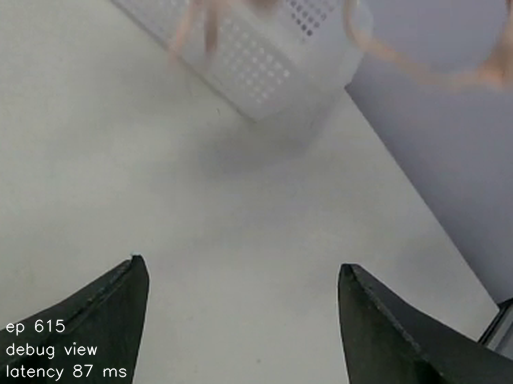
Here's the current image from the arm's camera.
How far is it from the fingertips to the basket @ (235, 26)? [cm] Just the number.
40.4
